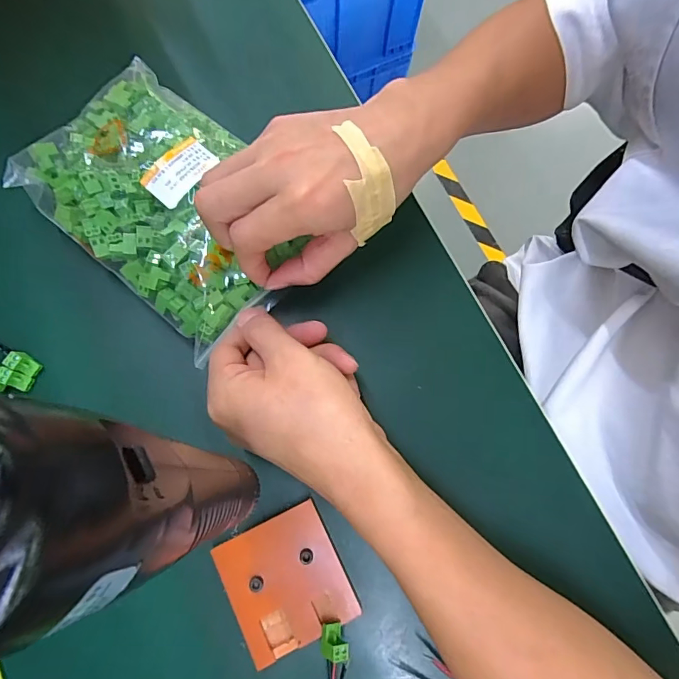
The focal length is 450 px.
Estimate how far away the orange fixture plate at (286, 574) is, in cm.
28.5
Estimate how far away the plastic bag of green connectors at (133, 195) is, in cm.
31.6
